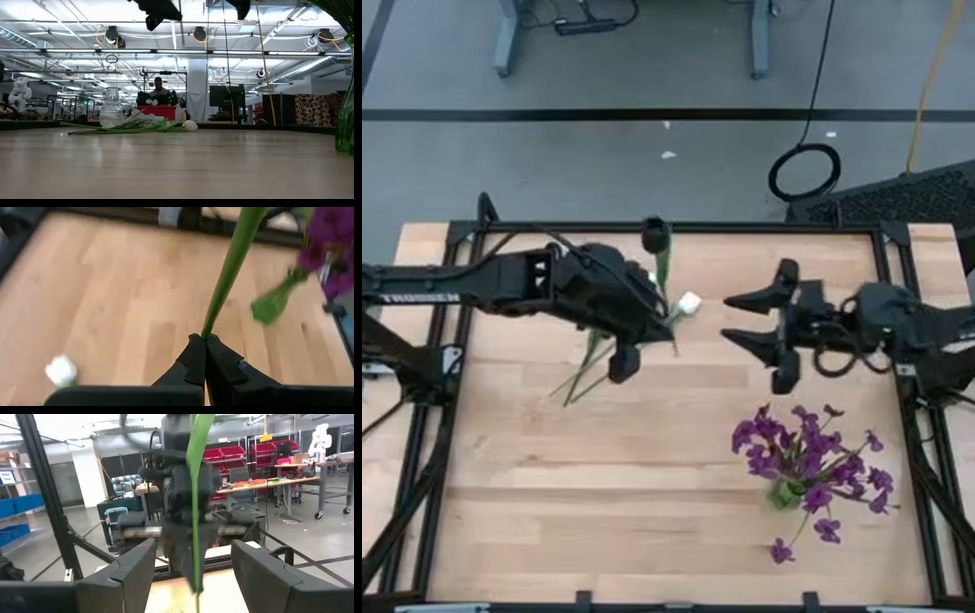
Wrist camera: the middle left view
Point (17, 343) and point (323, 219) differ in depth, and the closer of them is point (323, 219).
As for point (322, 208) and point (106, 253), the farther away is point (106, 253).
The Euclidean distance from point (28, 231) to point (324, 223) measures 564mm.
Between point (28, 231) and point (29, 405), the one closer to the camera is point (29, 405).
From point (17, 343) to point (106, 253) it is 255mm.
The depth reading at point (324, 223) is 180mm.
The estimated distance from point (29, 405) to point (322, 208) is 442mm.
